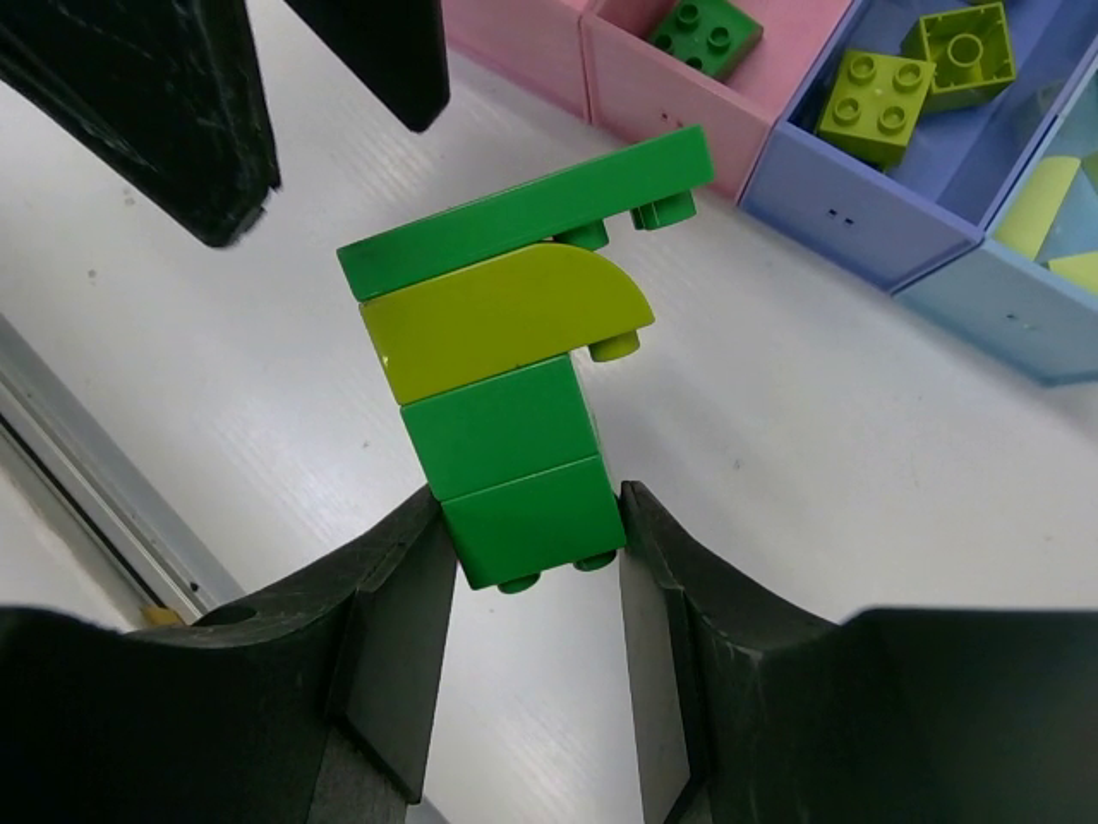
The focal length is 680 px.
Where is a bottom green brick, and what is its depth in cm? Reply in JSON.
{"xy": [532, 524], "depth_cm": 12.6}
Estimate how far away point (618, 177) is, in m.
0.109
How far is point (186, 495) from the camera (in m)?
0.304
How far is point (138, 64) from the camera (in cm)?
7.9
